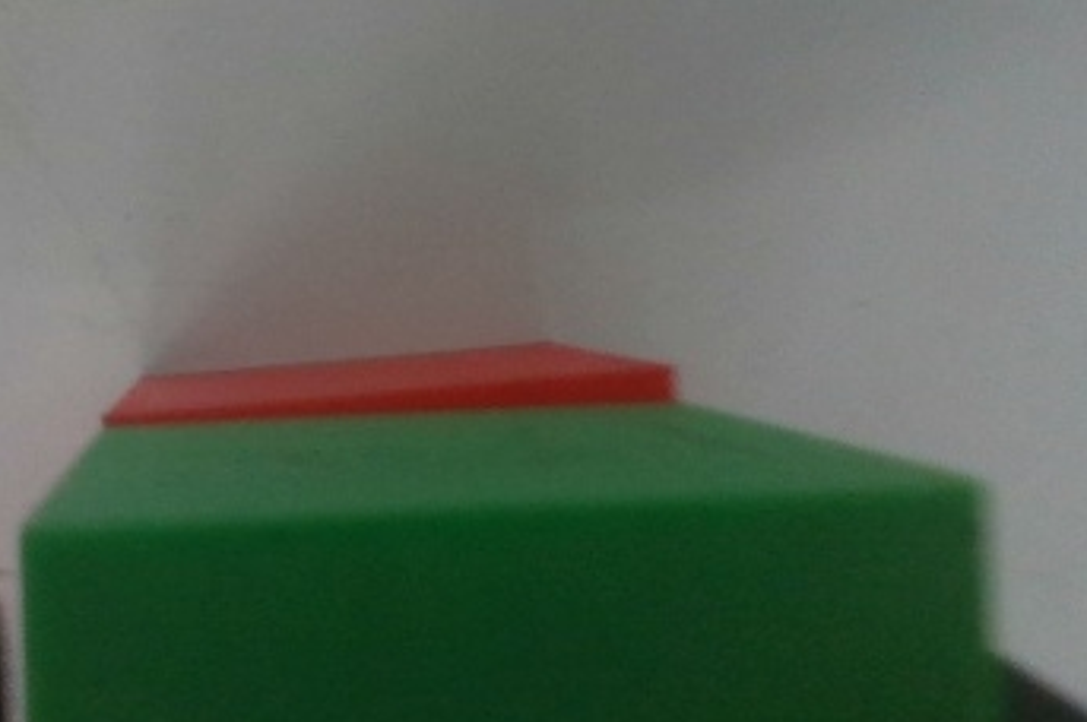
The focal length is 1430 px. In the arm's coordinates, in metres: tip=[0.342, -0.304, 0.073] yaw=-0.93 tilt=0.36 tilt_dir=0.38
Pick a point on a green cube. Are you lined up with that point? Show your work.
Green cube: pixel (511, 660)
Spot straight below the gripper: (412, 662)
Gap right in the picture ~ 0.000 m
Gap up in the picture ~ 0.013 m
Picture right, in the arm's axes = (cos(yaw), sin(yaw)) = (cos(-0.93), sin(-0.93)) = (0.598, -0.802)
Picture up, in the arm's axes = (-sin(yaw), cos(yaw)) = (0.802, 0.598)
Move = gap right * picture right + gap up * picture up = 0.000 * (0.598, -0.802) + 0.013 * (0.802, 0.598) = (0.010, 0.008) m
Goal = tip + move = (0.342, -0.304) + (0.010, 0.008) = (0.352, -0.296) m
Length of the move = sqrt(0.010**2 + 0.008**2) = 0.013 m
Lined up (within 0.02 m)? 0.013 < 0.02, so yes
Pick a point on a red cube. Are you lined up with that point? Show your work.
Red cube: pixel (400, 387)
Spot straight below the gripper: (412, 662)
Gap right in the picture ~ 0.005 m
Gap up in the picture ~ 0.020 m
Picture right, in the arm's axes = (cos(yaw), sin(yaw)) = (cos(-0.93), sin(-0.93)) = (0.598, -0.802)
Picture up, in the arm's axes = (-sin(yaw), cos(yaw)) = (0.802, 0.598)
Move = gap right * picture right + gap up * picture up = 0.005 * (0.598, -0.802) + 0.020 * (0.802, 0.598) = (0.019, 0.008) m
Goal = tip + move = (0.342, -0.304) + (0.019, 0.008) = (0.361, -0.296) m
Length of the move = sqrt(0.019**2 + 0.008**2) = 0.021 m
Lined up (within 0.02 m)? 0.021 >= 0.02, so no
